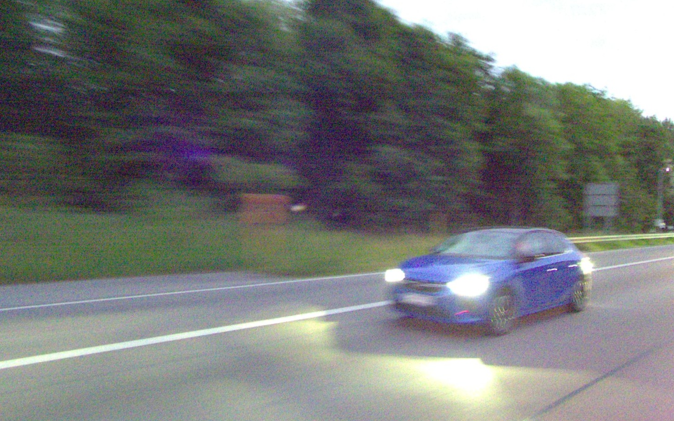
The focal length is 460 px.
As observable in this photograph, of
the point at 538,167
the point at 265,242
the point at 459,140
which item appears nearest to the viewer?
the point at 265,242

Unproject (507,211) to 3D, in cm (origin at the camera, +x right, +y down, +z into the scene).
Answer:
(1803, 10, 4849)

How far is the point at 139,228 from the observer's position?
13540 mm

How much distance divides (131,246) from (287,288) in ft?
16.1

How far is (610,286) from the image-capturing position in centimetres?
1064

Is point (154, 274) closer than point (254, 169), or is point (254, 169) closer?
point (154, 274)

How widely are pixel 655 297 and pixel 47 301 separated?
457 inches

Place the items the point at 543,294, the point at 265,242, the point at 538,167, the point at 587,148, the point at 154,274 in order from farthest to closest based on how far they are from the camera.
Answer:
the point at 587,148 > the point at 538,167 > the point at 265,242 > the point at 154,274 > the point at 543,294

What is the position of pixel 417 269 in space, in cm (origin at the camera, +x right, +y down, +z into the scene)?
(121, 85, 687)

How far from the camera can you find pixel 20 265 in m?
10.8

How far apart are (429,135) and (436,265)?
28197 mm

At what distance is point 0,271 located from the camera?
34.5ft

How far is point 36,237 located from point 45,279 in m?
2.47

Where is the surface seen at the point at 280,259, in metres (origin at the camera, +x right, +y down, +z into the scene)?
(-1.63, 1.35, 13.20)

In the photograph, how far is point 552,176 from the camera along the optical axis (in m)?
38.5

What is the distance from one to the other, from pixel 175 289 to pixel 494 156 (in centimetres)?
3798

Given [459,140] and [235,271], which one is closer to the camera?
[235,271]

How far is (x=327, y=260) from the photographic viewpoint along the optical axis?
14166mm

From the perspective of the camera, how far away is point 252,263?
13.2 m

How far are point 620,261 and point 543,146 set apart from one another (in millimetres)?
19551

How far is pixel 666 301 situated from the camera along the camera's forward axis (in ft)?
28.1

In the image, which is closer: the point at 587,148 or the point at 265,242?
the point at 265,242

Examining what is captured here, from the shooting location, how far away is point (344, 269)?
13.6 metres
